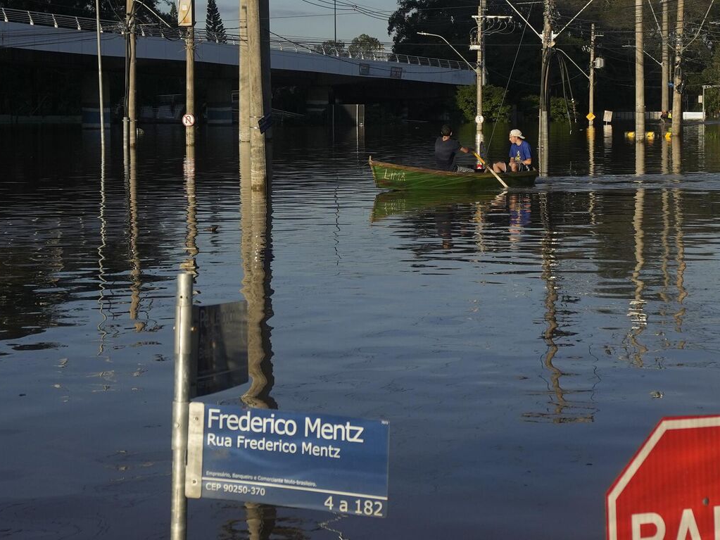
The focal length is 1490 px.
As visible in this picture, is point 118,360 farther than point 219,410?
Yes

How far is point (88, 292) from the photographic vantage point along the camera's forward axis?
1635 centimetres

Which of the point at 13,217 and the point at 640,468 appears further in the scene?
the point at 13,217

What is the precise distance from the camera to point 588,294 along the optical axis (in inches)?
606

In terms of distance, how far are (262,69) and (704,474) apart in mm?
23755

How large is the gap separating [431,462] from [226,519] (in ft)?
4.91

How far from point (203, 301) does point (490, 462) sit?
23.6ft

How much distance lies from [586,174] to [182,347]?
36.6 meters

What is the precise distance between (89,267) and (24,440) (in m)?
9.92

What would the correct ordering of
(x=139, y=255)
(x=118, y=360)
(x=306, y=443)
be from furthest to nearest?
(x=139, y=255) > (x=118, y=360) > (x=306, y=443)

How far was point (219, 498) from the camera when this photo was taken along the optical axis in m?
5.01

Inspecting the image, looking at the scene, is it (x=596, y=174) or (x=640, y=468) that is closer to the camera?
(x=640, y=468)

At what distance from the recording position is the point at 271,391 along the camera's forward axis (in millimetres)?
10432

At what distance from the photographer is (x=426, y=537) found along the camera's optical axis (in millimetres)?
6987

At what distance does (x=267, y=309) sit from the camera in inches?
580

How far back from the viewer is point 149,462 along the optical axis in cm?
850

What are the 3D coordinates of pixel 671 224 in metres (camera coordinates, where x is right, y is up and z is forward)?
(5.06, 0.75, 24.04)

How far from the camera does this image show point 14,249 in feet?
69.6

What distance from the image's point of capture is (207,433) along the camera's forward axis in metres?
5.01

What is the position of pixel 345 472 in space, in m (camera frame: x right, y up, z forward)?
(-0.04, -0.64, 4.77)

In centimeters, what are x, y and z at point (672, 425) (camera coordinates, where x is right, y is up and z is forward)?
(104, -52, 494)

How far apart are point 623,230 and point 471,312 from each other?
9.25 metres

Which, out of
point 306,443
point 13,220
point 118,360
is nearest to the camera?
point 306,443
